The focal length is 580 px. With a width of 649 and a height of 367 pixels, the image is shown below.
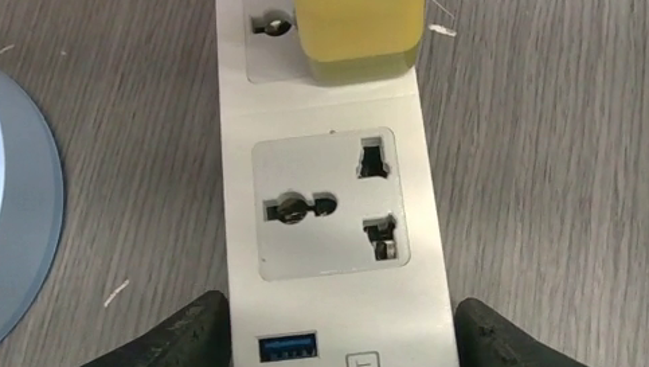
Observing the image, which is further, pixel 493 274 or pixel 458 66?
pixel 458 66

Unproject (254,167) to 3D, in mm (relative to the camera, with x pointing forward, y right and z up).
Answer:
(137, -16, 4)

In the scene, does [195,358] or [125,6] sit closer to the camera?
[195,358]

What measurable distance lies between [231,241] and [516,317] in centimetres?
7.6

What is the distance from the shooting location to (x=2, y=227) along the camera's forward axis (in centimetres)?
14.9

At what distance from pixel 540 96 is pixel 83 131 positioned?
139 mm

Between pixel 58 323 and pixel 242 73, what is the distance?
0.089 m

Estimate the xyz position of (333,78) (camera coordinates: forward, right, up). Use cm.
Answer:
(13.6, 0.2, 2.4)

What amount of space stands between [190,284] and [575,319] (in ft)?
0.345

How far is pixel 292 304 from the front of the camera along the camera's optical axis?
125 mm

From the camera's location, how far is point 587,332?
0.472 ft

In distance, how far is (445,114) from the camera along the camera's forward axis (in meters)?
0.170

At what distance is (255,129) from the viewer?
0.141m

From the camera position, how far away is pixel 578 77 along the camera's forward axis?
0.552 feet

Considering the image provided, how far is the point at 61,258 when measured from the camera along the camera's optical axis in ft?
0.566

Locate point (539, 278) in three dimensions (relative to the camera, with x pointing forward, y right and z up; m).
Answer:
(0.150, 0.057, -0.025)

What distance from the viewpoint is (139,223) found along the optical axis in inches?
6.79

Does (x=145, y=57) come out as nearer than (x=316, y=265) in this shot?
No

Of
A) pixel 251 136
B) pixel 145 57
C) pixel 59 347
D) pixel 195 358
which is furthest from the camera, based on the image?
pixel 145 57

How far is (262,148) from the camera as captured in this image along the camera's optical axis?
13.9 centimetres

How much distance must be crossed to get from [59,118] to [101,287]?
5.7 cm

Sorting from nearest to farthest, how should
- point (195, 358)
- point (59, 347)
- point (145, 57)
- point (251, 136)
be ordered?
point (195, 358)
point (251, 136)
point (59, 347)
point (145, 57)
